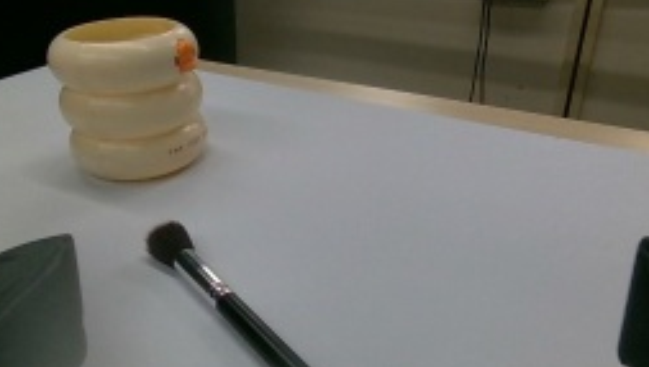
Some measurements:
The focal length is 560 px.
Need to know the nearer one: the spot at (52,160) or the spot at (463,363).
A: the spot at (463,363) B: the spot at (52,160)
A: the spot at (463,363)
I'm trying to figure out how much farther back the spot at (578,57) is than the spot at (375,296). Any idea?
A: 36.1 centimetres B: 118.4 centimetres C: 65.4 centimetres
B: 118.4 centimetres
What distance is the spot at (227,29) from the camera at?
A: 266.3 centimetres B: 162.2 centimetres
B: 162.2 centimetres
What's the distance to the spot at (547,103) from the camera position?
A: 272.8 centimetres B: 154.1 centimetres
B: 154.1 centimetres
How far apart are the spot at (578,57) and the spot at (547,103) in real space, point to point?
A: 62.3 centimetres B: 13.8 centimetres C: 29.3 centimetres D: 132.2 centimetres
B: 13.8 centimetres
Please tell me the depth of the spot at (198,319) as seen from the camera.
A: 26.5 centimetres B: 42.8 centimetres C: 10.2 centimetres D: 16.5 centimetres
A: 26.5 centimetres
